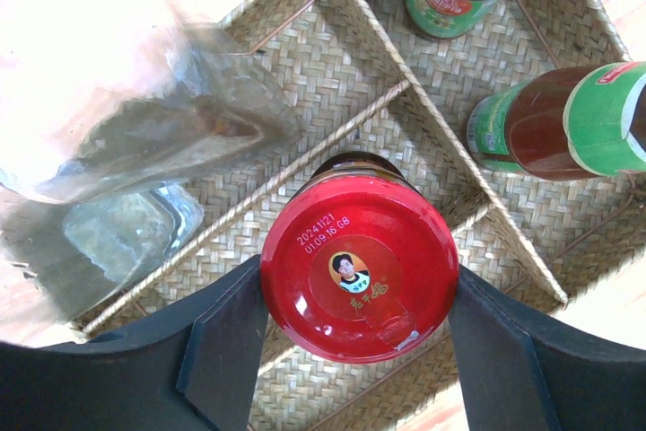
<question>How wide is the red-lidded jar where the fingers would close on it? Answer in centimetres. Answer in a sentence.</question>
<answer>The span of the red-lidded jar from edge to edge is 6.4 centimetres.</answer>
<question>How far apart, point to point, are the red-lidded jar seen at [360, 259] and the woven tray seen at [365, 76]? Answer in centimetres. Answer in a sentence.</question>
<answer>The estimated distance from the woven tray seen at [365, 76] to the red-lidded jar seen at [360, 259] is 17.9 centimetres.</answer>
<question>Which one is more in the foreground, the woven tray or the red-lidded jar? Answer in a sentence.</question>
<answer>Between the woven tray and the red-lidded jar, the one more in the foreground is the red-lidded jar.</answer>
